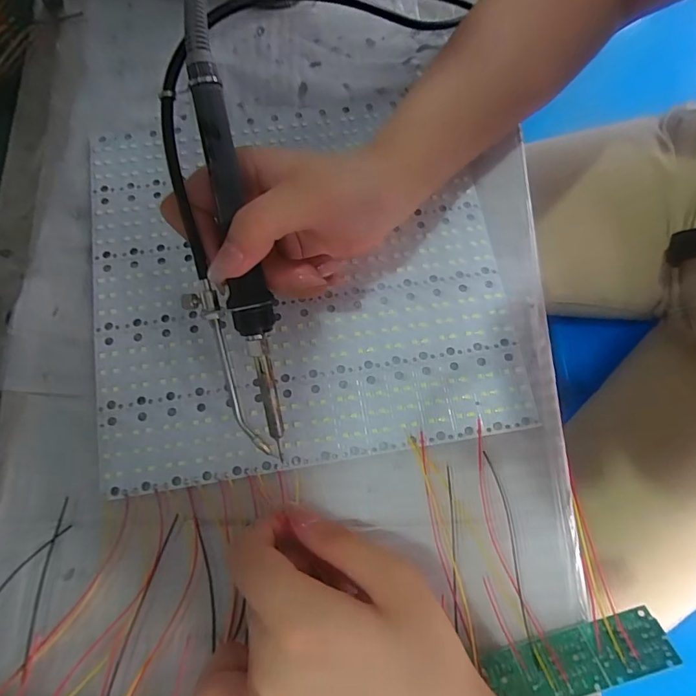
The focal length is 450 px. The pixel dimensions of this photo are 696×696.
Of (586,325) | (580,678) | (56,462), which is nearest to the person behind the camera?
(580,678)

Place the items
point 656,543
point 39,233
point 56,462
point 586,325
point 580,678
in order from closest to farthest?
point 580,678 < point 56,462 < point 39,233 < point 656,543 < point 586,325

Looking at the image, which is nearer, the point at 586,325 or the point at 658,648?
the point at 658,648

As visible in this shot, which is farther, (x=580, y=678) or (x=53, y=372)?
(x=53, y=372)

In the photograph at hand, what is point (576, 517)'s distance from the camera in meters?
0.24

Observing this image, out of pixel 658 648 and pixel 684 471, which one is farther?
pixel 684 471

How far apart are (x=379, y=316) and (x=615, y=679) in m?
0.21

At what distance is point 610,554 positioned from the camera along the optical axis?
14.69 inches

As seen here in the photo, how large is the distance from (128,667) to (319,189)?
0.804ft

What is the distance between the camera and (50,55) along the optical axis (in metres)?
0.31

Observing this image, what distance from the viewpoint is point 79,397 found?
251 millimetres

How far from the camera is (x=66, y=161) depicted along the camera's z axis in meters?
0.29

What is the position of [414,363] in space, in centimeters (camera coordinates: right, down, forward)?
(3.8, 0.9, 26.1)

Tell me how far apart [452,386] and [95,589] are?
21.5 cm

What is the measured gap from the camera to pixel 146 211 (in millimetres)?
280

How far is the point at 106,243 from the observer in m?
0.27

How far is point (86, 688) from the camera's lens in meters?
0.21

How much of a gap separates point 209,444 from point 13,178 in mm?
217

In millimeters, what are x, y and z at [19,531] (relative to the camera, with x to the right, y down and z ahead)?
(-169, 94, 232)

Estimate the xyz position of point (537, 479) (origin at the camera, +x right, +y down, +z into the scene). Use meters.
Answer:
(0.104, 0.072, 0.248)

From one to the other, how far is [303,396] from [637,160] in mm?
402

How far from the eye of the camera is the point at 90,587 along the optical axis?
0.750 ft

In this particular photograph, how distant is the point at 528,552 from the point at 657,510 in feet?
0.75
